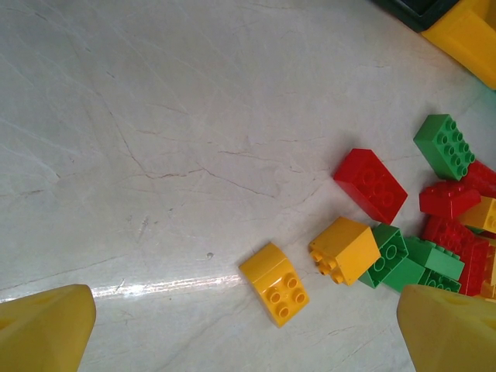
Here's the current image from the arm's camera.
Question: To move the yellow cube @ [345, 249] toward the middle of the image, do I slide it right or left?
(A) right
(B) left
Answer: (B) left

Question: If you crop this photo from the top edge downward, is the yellow cube @ [345, 249] the last of the two to be cut away, compared with the red lego @ [362, 174]?
(A) yes
(B) no
Answer: (A) yes

